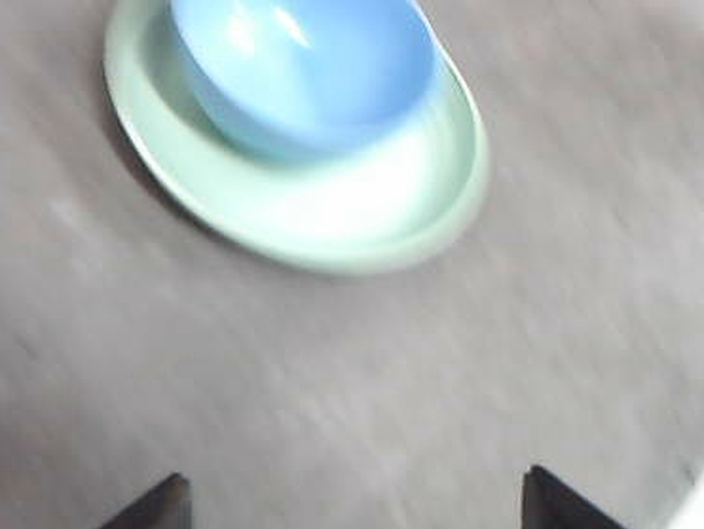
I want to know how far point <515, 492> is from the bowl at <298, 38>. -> 272 mm
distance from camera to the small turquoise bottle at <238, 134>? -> I don't see any small turquoise bottle in this image.
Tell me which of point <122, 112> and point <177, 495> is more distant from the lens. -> Point <122, 112> is more distant.
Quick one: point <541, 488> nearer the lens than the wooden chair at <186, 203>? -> No wooden chair in view, so I can't say.
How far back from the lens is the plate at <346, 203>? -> Close to 449 mm.
